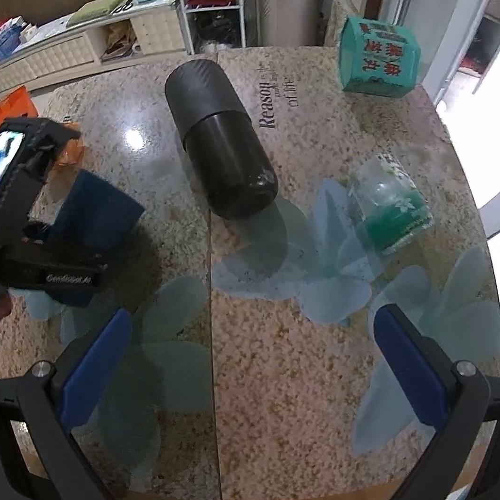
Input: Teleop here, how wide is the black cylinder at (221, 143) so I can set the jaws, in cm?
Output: roughly 6.8 cm
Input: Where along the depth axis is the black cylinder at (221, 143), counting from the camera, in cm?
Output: roughly 24.7 cm
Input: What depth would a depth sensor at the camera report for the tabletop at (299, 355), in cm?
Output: roughly 23.6 cm
